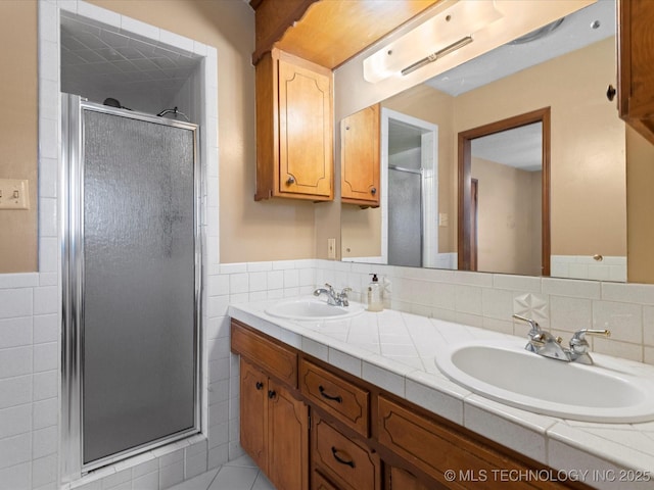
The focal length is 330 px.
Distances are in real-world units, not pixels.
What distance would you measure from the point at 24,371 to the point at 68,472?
50 cm

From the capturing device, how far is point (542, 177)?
111cm

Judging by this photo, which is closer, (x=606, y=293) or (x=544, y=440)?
(x=544, y=440)

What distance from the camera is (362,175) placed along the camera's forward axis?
183 centimetres

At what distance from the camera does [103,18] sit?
1.46m

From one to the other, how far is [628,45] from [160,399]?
2.08 meters

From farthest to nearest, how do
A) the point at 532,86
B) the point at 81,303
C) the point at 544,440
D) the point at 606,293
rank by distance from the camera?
the point at 81,303 > the point at 532,86 > the point at 606,293 > the point at 544,440

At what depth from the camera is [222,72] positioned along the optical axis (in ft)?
5.87

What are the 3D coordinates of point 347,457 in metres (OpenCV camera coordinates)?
(0.06, 0.65, 1.02)

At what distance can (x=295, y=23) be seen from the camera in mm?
1539

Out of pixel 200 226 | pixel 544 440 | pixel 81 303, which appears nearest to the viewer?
pixel 544 440

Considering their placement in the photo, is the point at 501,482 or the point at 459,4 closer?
the point at 501,482

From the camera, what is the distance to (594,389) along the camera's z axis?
33.1 inches

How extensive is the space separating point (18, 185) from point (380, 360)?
1515 mm

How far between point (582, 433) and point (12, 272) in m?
1.83

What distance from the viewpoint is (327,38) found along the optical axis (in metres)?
1.67

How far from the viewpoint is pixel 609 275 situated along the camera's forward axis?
96cm

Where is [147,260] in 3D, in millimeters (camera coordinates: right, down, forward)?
(-865, 76, 1604)

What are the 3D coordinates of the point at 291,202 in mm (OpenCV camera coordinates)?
(-216, -259, 2033)

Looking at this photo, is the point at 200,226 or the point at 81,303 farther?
the point at 200,226

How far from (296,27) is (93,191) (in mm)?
1200

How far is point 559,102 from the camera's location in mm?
1073

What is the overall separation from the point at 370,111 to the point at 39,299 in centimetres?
171
